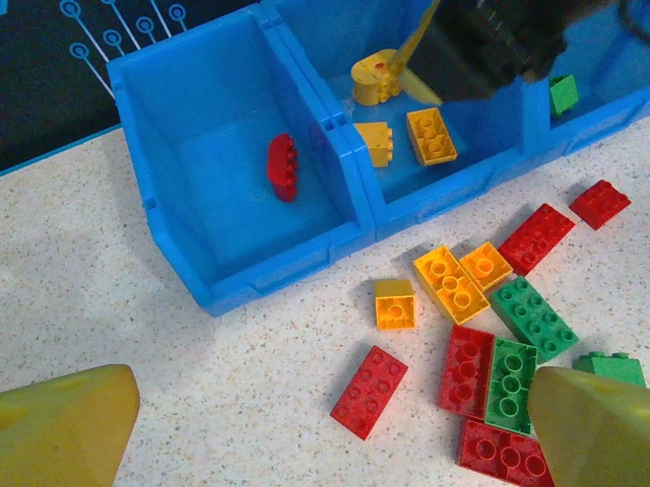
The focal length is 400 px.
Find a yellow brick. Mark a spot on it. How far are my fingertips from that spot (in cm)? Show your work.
Where the fingertips would meet: pixel (330, 388), depth ≈ 9.3 cm
Yellow brick: pixel (393, 294), depth ≈ 32.0 cm
Ahead = object depth - fingertip depth = 32.0 - 9.3 = 22.7 cm
Right of the fingertips ≈ 5.4 cm
Down from the fingertips ≈ 0.8 cm
Straight-line distance = √(ahead² + right² + down²) = √(22.7² + 5.4² + 0.8²) = 23.3 cm
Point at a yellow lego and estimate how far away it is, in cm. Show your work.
Pixel: (430, 137)
Opposite edges: (411, 143), (447, 130)
Apparent size = √((447 - 411)² + (143 - 130)²) = 38 px
Actual size ≈ 3.6 cm
Distance = focal length · actual size / apparent size = 400 · 3.6 / 38 = 37.9 cm
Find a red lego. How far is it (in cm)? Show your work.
Pixel: (376, 380)
Opposite edges: (347, 427), (392, 356)
Apparent size = √((392 - 347)² + (427 - 356)²) = 84 px
Actual size ≈ 6.3 cm
Distance = focal length · actual size / apparent size = 400 · 6.3 / 84 = 30.0 cm
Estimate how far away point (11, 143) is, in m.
0.46
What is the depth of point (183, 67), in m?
0.38
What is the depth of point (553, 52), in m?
0.21
